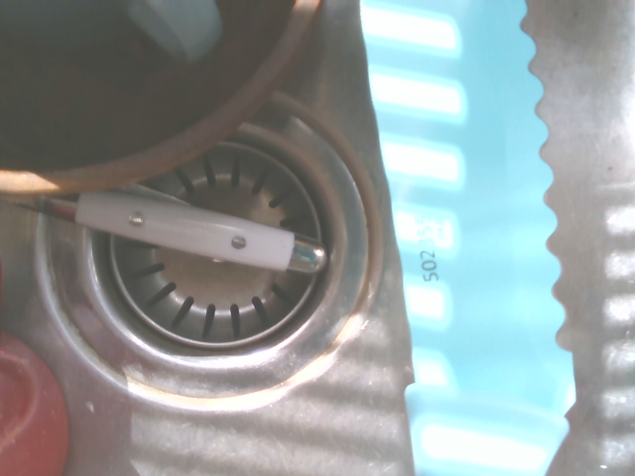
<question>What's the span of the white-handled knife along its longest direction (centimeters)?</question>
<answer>8.5 centimetres</answer>
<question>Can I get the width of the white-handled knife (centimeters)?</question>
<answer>1.7 centimetres</answer>
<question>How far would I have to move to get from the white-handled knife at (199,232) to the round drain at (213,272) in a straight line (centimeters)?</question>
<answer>2.3 centimetres</answer>
